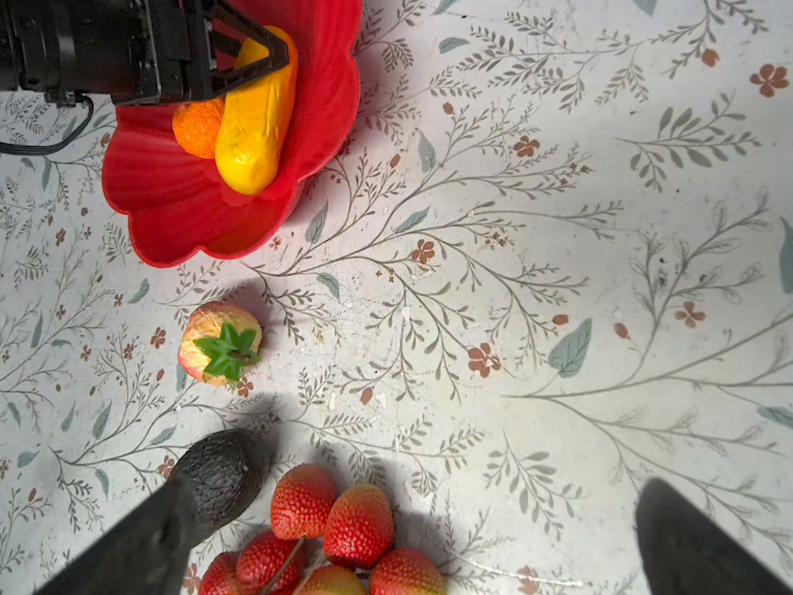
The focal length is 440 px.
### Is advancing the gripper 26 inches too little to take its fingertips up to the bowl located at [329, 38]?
No

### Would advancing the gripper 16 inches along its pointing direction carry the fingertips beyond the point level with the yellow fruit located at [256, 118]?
Yes

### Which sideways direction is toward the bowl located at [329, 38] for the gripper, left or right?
Left

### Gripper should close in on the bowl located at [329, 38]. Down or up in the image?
Up

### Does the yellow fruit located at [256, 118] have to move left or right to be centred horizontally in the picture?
Right

